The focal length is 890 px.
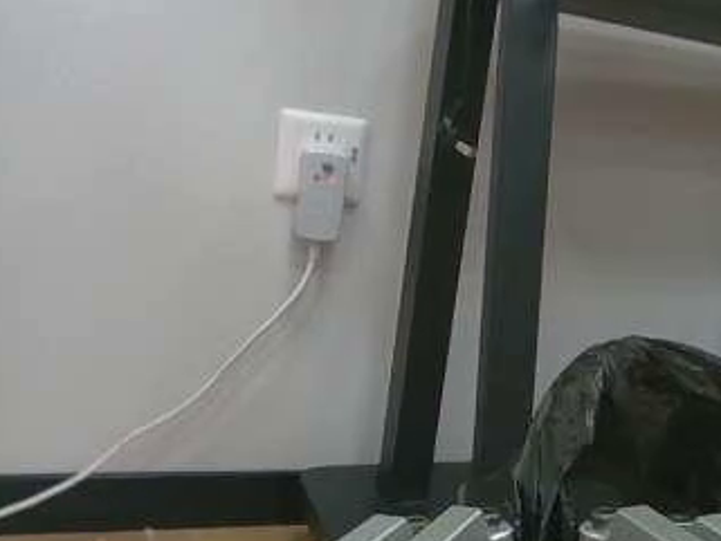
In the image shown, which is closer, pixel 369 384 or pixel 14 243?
pixel 14 243

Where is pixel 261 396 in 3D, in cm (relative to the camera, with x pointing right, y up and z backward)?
(-9.8, -13.1, -93.3)

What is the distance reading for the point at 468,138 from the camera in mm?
765

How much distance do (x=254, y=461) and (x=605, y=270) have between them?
43.9 centimetres

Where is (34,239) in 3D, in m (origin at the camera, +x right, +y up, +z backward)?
(-0.291, 0.027, -0.852)

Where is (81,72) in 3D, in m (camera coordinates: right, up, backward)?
(-0.242, 0.174, -0.830)

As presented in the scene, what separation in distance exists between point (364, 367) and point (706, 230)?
0.436 metres

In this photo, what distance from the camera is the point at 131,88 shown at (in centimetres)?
84.2

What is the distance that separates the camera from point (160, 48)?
0.840m

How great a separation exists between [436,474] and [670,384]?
2.186 feet

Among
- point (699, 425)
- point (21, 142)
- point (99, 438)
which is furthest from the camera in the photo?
point (99, 438)

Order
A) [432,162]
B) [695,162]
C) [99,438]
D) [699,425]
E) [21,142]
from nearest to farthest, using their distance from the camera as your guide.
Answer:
[699,425]
[432,162]
[21,142]
[99,438]
[695,162]

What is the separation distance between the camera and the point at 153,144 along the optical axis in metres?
0.857

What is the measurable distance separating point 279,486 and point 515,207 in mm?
461

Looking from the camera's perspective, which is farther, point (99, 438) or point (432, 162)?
point (99, 438)

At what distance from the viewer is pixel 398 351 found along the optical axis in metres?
0.834

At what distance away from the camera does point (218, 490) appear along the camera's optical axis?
0.939 metres

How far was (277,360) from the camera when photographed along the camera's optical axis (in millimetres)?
928

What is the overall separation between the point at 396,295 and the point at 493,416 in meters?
0.317

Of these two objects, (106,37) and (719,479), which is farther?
(106,37)

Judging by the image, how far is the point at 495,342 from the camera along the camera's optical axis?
2.086 ft

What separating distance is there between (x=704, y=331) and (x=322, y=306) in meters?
0.473

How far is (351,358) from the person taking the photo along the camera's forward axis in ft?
3.097
